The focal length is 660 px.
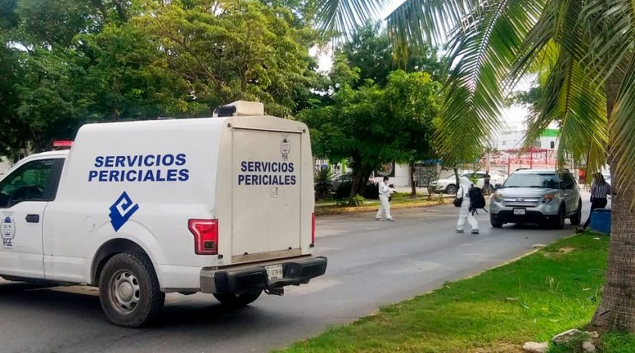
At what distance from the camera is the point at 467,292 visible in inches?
323

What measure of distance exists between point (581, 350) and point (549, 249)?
25.2 feet

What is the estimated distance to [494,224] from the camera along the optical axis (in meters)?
18.9

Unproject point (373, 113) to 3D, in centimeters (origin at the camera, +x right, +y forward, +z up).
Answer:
(207, 2432, 235)

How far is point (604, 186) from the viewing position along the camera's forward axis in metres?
16.5

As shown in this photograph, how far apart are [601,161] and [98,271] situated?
639 centimetres

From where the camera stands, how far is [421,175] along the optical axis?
46697 millimetres

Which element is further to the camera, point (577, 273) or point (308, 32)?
point (308, 32)

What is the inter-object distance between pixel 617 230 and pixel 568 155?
219cm

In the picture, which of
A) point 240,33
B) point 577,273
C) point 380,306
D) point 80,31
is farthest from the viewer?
point 80,31

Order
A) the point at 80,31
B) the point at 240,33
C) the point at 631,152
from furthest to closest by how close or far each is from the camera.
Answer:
1. the point at 80,31
2. the point at 240,33
3. the point at 631,152

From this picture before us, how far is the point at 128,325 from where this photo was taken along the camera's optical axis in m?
6.90

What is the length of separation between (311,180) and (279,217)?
71 centimetres

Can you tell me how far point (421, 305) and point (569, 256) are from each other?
521 cm

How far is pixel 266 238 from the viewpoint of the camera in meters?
7.08

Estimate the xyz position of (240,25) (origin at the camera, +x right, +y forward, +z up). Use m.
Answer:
(-2.12, 18.16, 4.17)

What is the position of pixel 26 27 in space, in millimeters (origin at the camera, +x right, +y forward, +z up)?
(-11499, 25952, 5903)

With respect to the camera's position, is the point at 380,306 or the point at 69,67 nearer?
the point at 380,306

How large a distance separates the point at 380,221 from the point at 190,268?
50.2ft

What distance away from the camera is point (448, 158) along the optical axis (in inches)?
275

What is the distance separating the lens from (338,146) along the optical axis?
24263mm

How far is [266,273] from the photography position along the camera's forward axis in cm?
676

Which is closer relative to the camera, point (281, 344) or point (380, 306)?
point (281, 344)
